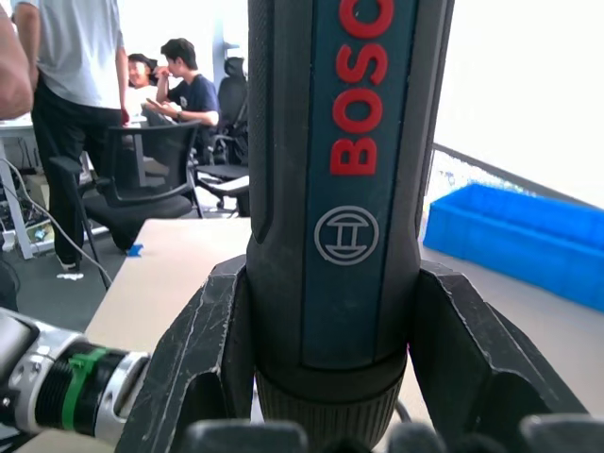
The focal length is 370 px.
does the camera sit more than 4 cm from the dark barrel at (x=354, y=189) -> Yep
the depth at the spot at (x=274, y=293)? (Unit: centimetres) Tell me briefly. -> Somewhere near 7.4 cm.
